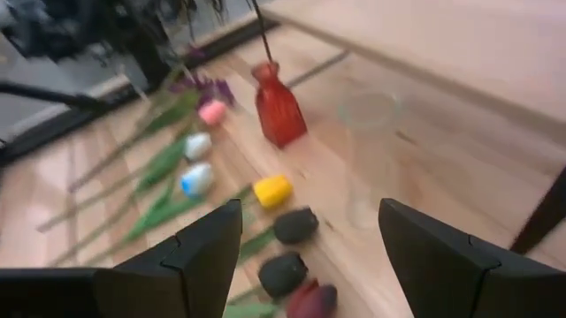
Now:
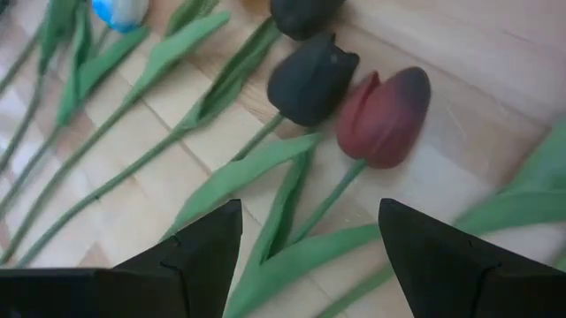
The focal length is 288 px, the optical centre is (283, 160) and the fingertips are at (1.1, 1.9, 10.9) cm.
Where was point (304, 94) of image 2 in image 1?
[275, 281]
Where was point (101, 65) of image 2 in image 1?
[169, 210]
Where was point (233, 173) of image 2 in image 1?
[232, 313]
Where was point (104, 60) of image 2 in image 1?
[172, 208]
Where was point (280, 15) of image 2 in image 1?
[278, 232]
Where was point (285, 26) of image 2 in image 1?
[280, 236]
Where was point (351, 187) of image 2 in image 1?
out of view
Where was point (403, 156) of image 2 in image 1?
out of view
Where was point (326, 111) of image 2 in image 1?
[285, 292]
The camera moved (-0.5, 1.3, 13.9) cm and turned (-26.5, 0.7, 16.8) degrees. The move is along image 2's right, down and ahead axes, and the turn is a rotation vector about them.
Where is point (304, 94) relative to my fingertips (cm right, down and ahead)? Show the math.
Same point in image 1: (275, 281)
Lens distortion: small
With the camera's turn undone = (275, 281) rotated by (26.5, -0.7, -16.8) degrees = (286, 141)
Parallax in y = 141 - 94 = 47 px
Pixels from centre = 141 - 160 = -19 px
Depth = (focal length × move down - pixels from centre × move ahead) / parallax = (288 × 1.3 - (-19) × 13.9) / 47 = (374.4 - (-264.1)) / 47 = 638.5 / 47 = 13.6 cm
Right of the camera = (x - centre x) × depth / focal length = (304 - 283) × 13.6 / 288 = 1.0 cm
Down from the camera = (y - centre y) × depth / focal length = (94 - 160) × 13.6 / 288 = -3.1 cm
From the fingertips = (right, down, depth) - fingertips = (1.0, -3.1, 13.6) - (1.1, 1.9, 10.9) = (-0.1, -5.0, 2.7) cm
Is that point where the fingertips would close? no
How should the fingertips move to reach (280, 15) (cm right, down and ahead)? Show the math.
Same point in image 1: (278, 232)
Lens distortion: small
With the camera's turn undone = (278, 232) rotated by (26.5, -0.7, -16.8) degrees = (276, 97)
Parallax in y = 97 - 15 = 82 px
Pixels from centre = 97 - 160 = -63 px
Depth = (focal length × move down - pixels from centre × move ahead) / parallax = (288 × 1.3 - (-63) × 13.9) / 82 = (374.4 - (-875.7)) / 82 = 1250.1 / 82 = 15.2 cm
Right of the camera = (x - centre x) × depth / focal length = (280 - 283) × 15.2 / 288 = -0.2 cm
Down from the camera = (y - centre y) × depth / focal length = (15 - 160) × 15.2 / 288 = -7.7 cm
From the fingertips = (right, down, depth) - fingertips = (-0.2, -7.7, 15.2) - (1.1, 1.9, 10.9) = (-1.3, -9.6, 4.3) cm
Is that point where the fingertips would close? no
